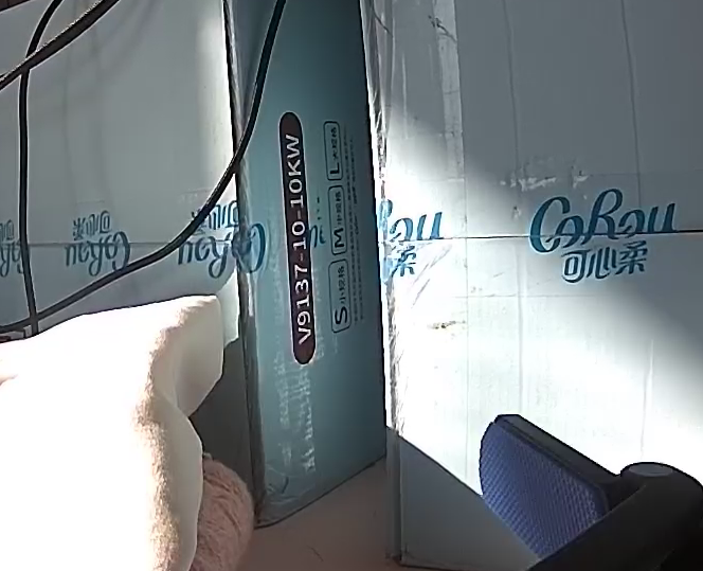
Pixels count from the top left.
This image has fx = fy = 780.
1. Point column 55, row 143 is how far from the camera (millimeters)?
That's 400 millimeters.
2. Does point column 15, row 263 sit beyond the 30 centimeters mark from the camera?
yes
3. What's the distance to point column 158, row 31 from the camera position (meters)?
Around 0.349 meters.
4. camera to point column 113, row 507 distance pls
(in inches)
8.2 inches.
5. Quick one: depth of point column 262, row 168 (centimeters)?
Point column 262, row 168 sits about 34.8 centimeters away.
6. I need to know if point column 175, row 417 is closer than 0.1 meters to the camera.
no
